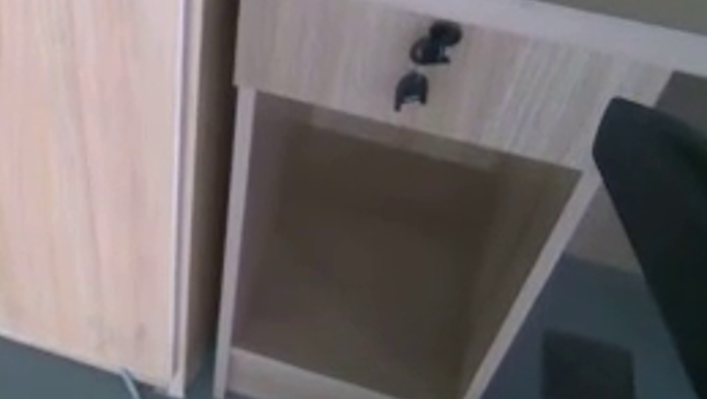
What distance separates the point at (184, 83) from the camera, in mm?
Answer: Close to 653 mm.
Camera distance of the point at (495, 222), in mm?
Answer: Somewhere near 1008 mm.
Find the distance between the point at (173, 47) and the camera. Report lengths in mm.
Answer: About 628 mm from the camera.
Tell me the distance from the viewpoint to the point at (446, 285). Report lengths in mm.
Answer: Roughly 1076 mm from the viewpoint.
Quick check: how far is the point at (184, 83) from the point at (17, 329), in mm?
Answer: Somewhere around 459 mm.
Please report the distance between the lens and the point at (17, 329). Report lengths in mm.
Answer: Looks like 959 mm.
Please compute the straight-line distance between the point at (271, 211) and the point at (446, 285). Report lengths in mm.
Answer: That's roughly 229 mm.
